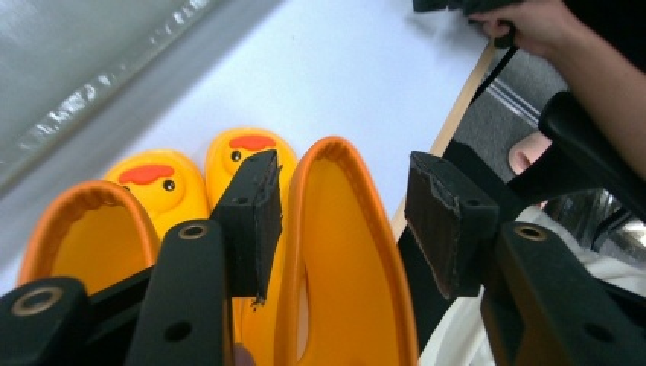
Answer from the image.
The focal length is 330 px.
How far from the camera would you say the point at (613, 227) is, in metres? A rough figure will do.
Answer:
About 1.26 metres.
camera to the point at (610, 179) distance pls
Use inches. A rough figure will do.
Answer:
The camera is 17 inches from the point at (610, 179).
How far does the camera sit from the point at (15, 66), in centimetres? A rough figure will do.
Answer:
Approximately 28 centimetres.
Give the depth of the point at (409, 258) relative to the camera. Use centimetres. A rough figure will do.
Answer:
The camera is 39 centimetres from the point at (409, 258).
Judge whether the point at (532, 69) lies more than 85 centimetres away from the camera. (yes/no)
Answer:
yes
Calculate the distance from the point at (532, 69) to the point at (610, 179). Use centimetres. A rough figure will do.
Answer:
Close to 121 centimetres.
